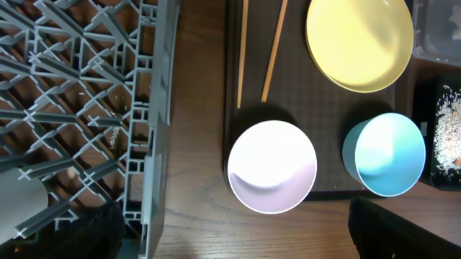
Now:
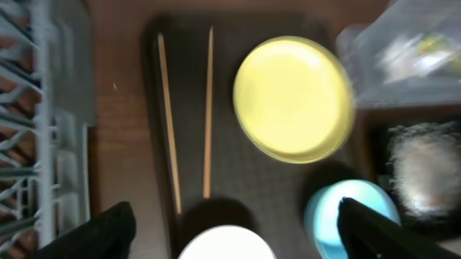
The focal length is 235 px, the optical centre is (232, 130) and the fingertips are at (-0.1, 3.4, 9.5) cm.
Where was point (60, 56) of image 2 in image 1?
out of view
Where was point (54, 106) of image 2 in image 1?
out of view
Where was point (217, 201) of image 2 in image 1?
[272, 106]
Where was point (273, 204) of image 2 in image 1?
[318, 124]
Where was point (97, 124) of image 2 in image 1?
[181, 14]
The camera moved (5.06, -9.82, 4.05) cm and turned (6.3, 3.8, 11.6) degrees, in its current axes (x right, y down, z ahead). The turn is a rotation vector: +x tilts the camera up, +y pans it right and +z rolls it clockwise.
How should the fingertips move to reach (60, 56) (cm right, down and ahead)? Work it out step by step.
In image 1: out of view, so can't triangulate
Estimated depth ≈ 22.4 cm
Right of the camera ≈ -16.6 cm
Down from the camera ≈ -7.1 cm
From the fingertips = (right, down, depth) - fingertips = (-16.6, -7.1, 22.4) - (-0.1, 3.4, 9.5) = (-16.5, -10.5, 12.9) cm
Is that point where the fingertips would close? no
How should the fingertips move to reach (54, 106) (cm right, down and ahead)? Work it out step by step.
In image 1: out of view, so can't triangulate
Estimated depth ≈ 20.4 cm
Right of the camera ≈ -15.7 cm
Down from the camera ≈ -2.1 cm
From the fingertips = (right, down, depth) - fingertips = (-15.7, -2.1, 20.4) - (-0.1, 3.4, 9.5) = (-15.6, -5.5, 10.9) cm
Is that point where the fingertips would close? no
